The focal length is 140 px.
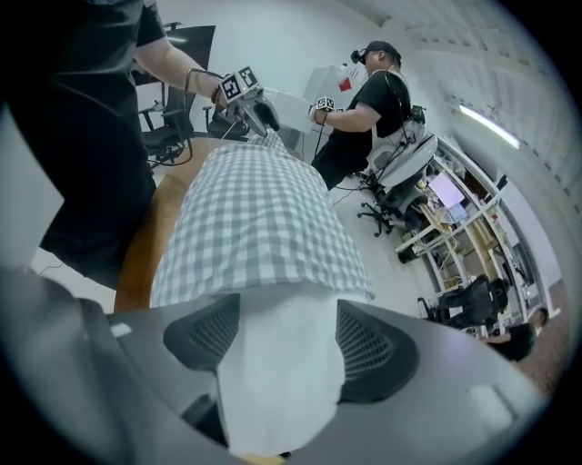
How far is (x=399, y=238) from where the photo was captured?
210.7 centimetres

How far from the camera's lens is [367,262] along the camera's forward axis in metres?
1.556

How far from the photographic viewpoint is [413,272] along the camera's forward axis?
1741 millimetres

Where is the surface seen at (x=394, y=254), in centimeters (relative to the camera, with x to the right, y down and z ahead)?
(160.2, 41.7, 180.1)

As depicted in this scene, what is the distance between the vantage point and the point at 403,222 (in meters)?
1.692

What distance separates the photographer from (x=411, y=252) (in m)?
1.631

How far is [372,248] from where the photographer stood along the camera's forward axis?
5.641ft

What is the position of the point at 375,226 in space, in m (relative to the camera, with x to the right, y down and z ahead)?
(1.379, -0.020, 2.025)

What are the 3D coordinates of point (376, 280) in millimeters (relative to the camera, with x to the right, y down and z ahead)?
(1028, 630, 1431)

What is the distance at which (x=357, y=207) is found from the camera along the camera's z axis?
7.126 ft

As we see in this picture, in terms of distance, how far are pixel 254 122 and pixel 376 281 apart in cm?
182.8

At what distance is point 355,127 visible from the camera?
584 millimetres

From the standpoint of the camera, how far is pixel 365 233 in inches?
72.31
